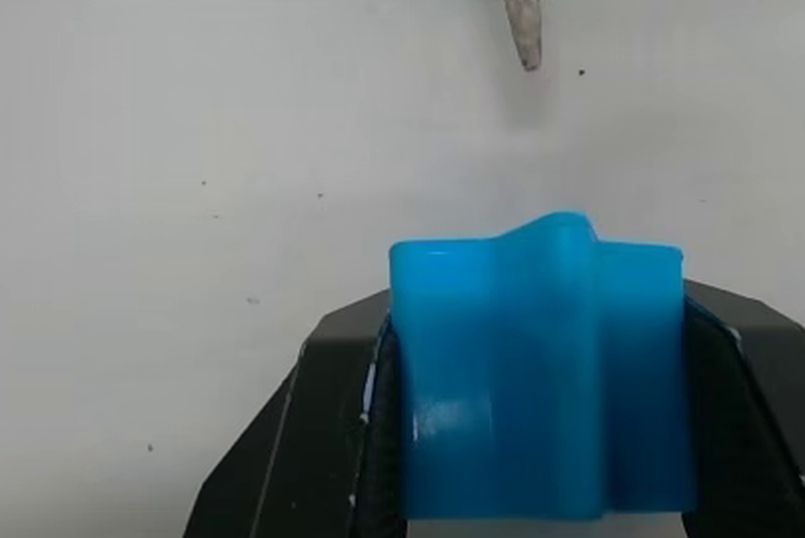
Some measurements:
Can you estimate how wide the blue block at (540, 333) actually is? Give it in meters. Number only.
0.029

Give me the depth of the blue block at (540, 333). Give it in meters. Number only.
0.077

